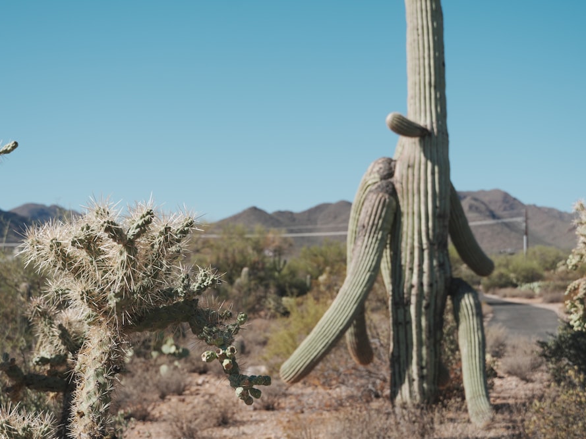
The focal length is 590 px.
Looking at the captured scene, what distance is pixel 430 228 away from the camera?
5.75m

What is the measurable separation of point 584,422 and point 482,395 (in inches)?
40.5

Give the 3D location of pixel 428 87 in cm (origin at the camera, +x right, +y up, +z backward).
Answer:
(137, 133, -599)

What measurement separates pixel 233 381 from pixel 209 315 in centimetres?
47

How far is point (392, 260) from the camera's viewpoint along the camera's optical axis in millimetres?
5910

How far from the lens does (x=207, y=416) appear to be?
22.1 feet

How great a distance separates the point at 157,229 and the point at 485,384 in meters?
4.28

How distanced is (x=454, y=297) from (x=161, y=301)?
394cm

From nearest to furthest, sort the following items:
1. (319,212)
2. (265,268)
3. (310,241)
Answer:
(265,268) → (310,241) → (319,212)

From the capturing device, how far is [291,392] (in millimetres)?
8048

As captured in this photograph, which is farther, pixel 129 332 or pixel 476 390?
pixel 476 390

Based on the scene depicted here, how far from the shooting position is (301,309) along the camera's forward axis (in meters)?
12.2

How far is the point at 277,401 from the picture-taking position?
301 inches

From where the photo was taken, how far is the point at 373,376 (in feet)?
24.5

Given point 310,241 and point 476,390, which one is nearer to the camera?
point 476,390

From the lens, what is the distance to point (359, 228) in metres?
6.01

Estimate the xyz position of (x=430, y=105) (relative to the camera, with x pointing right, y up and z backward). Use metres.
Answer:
(1.39, 1.15, -5.98)

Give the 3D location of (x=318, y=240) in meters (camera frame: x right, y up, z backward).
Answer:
(2.54, -2.09, -58.21)

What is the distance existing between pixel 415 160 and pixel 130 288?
13.1 feet

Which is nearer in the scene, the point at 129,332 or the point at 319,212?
the point at 129,332

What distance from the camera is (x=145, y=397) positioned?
25.4ft

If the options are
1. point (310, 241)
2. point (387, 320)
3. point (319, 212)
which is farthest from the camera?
point (319, 212)

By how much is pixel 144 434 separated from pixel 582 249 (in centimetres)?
491
